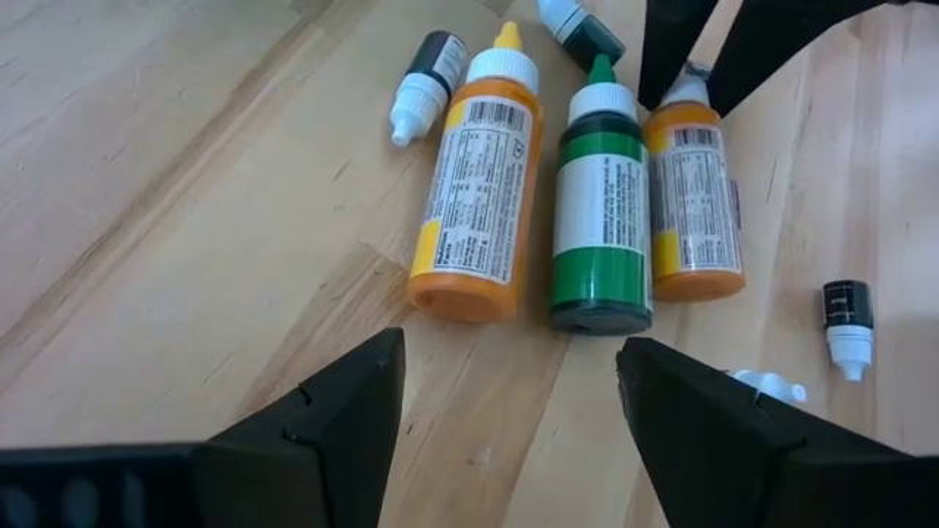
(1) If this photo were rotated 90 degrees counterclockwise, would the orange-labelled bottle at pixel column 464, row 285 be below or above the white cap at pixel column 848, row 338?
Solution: below
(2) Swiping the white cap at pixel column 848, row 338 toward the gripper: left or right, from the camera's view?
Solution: left
